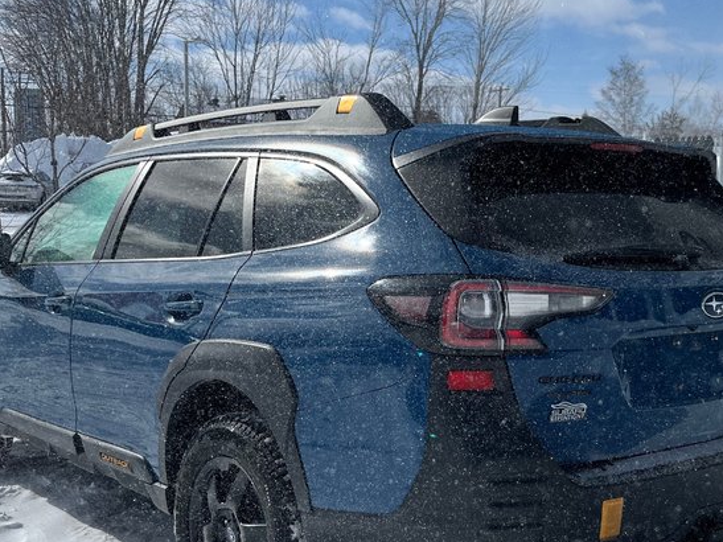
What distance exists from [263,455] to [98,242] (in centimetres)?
159

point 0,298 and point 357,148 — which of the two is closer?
point 357,148

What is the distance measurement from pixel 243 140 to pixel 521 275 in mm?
1438

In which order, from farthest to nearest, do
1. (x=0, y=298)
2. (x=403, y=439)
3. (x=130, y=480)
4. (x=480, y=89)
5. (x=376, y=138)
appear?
(x=480, y=89), (x=0, y=298), (x=130, y=480), (x=376, y=138), (x=403, y=439)

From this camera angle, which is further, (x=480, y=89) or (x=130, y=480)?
(x=480, y=89)

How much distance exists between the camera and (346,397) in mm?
2528

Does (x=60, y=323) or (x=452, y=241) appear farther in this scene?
(x=60, y=323)

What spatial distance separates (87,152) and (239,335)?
21.2 metres

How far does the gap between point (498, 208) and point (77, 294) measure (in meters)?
2.04

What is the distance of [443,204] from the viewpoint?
2.57 meters

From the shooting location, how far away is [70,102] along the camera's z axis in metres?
14.2

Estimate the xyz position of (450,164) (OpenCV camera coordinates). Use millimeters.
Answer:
(255, -305, 2657)

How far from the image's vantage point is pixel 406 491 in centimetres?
241

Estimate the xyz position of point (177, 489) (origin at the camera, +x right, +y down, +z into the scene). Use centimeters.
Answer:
(-63, 75, 319)

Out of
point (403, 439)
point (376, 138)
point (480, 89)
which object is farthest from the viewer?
point (480, 89)

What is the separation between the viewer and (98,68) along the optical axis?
60.8 ft

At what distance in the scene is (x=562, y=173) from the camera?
2744mm

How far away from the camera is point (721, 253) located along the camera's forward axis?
9.58 feet

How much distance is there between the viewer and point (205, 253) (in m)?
3.28

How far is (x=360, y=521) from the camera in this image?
252 centimetres

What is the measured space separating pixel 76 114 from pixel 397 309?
13.1 meters

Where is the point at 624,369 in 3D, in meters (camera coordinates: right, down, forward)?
(0.72, 0.27, 2.51)

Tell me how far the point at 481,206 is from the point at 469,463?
71 cm
